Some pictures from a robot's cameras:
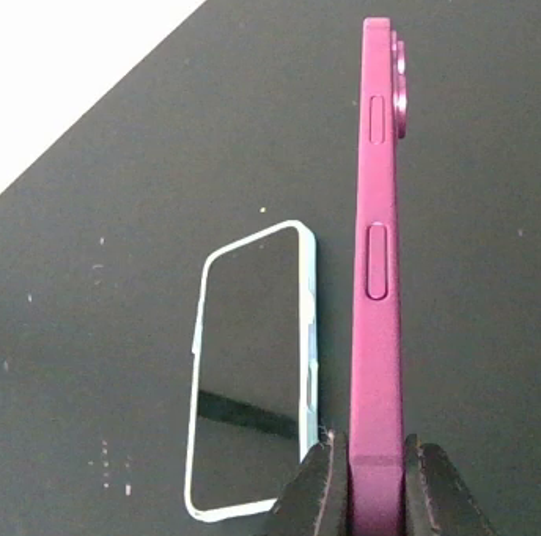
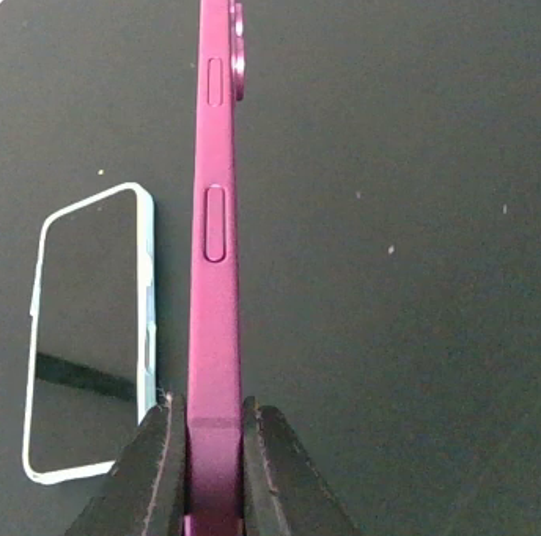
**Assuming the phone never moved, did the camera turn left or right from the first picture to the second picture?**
Right

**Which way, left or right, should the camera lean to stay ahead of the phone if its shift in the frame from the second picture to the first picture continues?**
Right

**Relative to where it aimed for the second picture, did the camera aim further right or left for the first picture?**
Left

